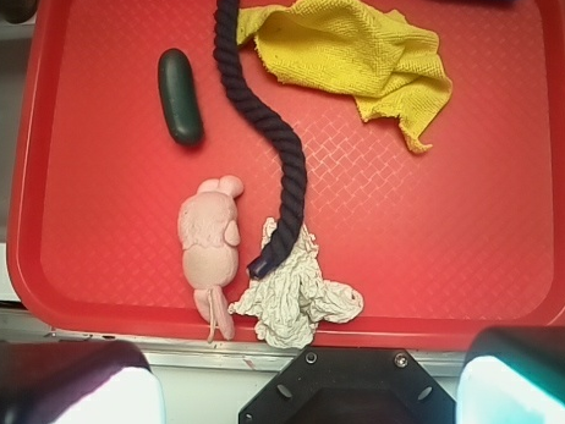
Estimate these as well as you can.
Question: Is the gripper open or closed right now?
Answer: The gripper looks open, with its two fingers wide apart.

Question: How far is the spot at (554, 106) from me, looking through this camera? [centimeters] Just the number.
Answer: 28

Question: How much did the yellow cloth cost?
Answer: Can't tell from the photo.

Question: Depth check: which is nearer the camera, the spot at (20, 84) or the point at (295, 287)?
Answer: point at (295, 287)

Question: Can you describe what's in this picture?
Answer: A red tray holds a yellow cloth, a dark twisted rope, a dark green cucumber-like object, a pink toy-like figure and a crumpled whitish piece of material, with parts of a gripper at the bottom edge.

